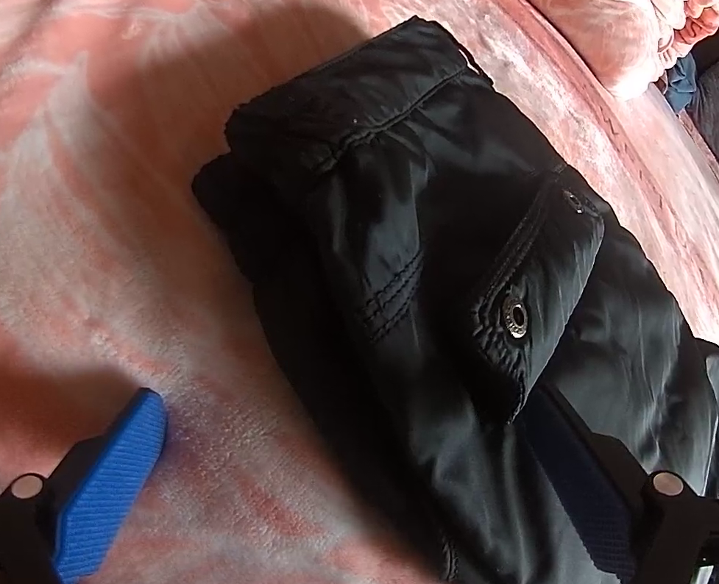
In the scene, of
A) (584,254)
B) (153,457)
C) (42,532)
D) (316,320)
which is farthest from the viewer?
(584,254)

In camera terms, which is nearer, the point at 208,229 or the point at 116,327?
the point at 116,327

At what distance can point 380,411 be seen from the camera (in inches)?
4.26

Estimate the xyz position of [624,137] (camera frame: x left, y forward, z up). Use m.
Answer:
(-0.346, 0.489, 0.194)

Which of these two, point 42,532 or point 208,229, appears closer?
point 42,532

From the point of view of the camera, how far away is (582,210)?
17.1 cm

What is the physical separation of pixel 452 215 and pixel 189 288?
0.086 metres

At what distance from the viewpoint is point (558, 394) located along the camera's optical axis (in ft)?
0.333

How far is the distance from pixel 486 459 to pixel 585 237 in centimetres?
9.7

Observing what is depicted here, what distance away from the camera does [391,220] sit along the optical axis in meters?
0.109

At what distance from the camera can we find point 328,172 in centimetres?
10.7

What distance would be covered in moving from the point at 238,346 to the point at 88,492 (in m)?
0.066

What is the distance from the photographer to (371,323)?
0.332 feet

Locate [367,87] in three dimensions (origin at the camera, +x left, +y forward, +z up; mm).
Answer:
(-3, 142, 69)

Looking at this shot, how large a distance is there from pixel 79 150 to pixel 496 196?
0.146 m

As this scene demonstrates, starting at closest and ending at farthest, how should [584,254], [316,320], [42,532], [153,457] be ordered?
[42,532] → [153,457] → [316,320] → [584,254]

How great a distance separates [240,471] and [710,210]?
1032 mm

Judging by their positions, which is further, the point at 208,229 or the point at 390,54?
the point at 390,54

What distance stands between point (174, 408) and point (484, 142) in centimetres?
14.8

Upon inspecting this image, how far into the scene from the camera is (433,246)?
131 mm

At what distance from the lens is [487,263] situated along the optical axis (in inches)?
5.13

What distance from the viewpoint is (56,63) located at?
12.1cm

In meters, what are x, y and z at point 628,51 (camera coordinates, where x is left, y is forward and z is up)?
(-0.395, 0.501, 0.339)
